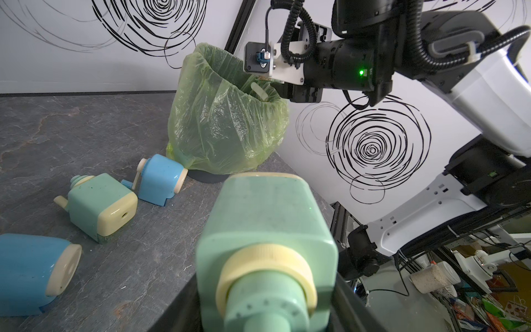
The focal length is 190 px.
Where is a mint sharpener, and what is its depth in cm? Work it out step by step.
Position in the image: (267, 224)
Edges: (195, 252), (338, 252)
Size in pixels = 338 - 195 = 143 px
Actual size: about 5.3 cm
Distance = focal length * actual size / size in pixels = 190 * 5.3 / 143 = 7.0 cm
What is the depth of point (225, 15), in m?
0.67
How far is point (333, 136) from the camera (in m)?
0.71
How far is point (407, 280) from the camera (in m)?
0.68
